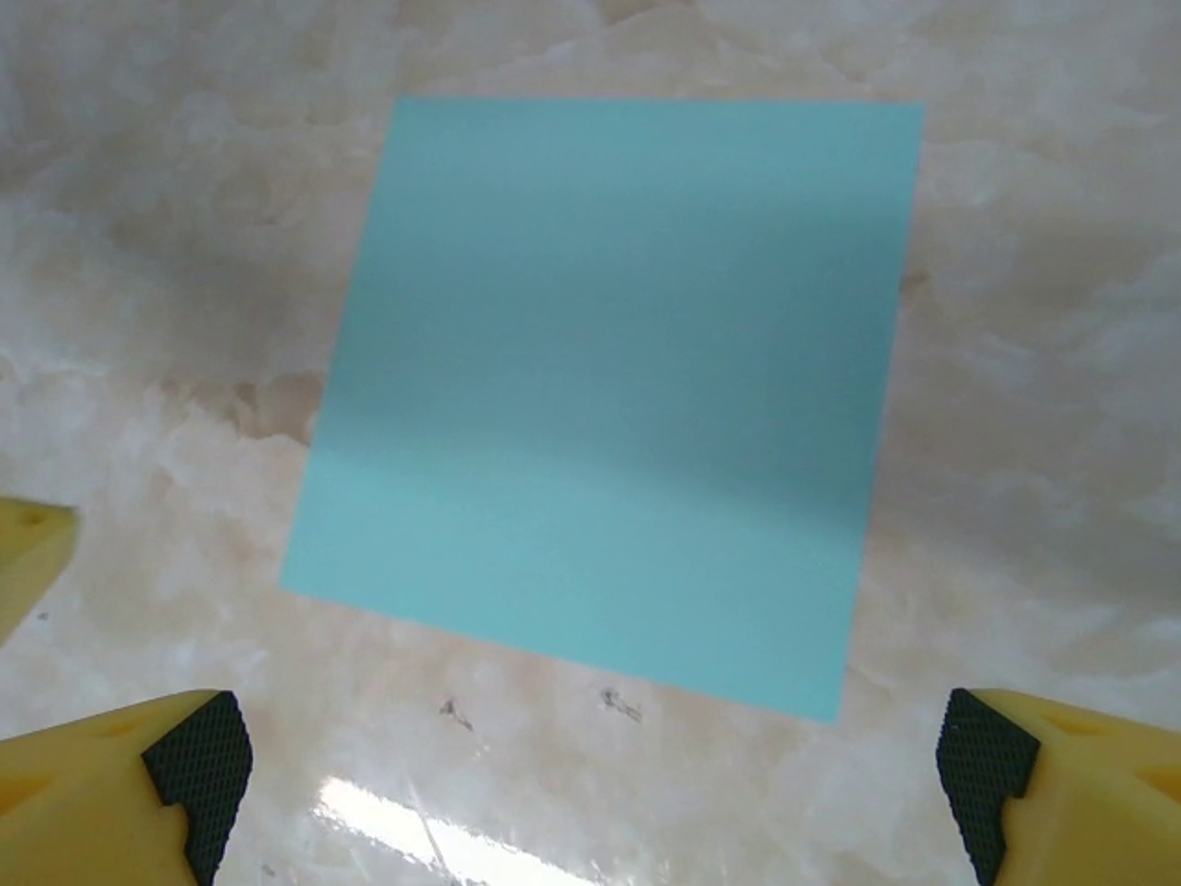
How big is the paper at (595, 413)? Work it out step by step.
Actual size: about 18.9 cm
Opposite edges: (558, 656), (643, 101)
Apparent size = sqrt((643 - 558)^2 + (656 - 101)^2) = 561 px
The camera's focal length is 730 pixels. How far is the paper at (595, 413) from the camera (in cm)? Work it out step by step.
Depth = focal length * actual size / apparent size = 730 * 18.9 / 561 = 24.6 cm
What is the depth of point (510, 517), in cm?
23.8
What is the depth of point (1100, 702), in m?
0.187
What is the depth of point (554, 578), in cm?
23.1
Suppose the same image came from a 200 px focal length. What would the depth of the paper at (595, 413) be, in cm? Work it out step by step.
Depth = focal length * actual size / apparent size = 200 * 18.9 / 561 = 6.7 cm
